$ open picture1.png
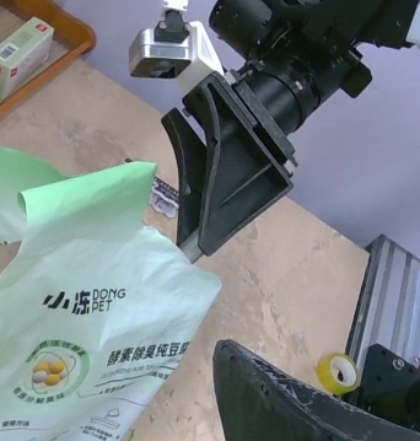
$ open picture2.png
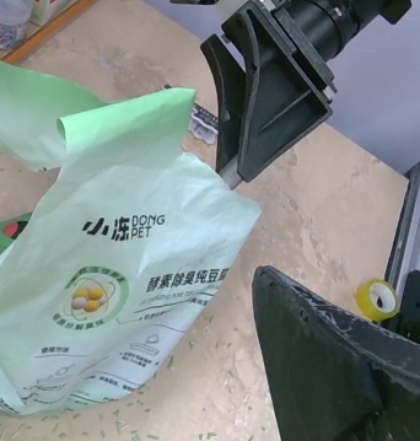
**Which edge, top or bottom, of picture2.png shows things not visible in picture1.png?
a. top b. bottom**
b.

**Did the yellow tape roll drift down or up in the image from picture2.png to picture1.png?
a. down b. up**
a.

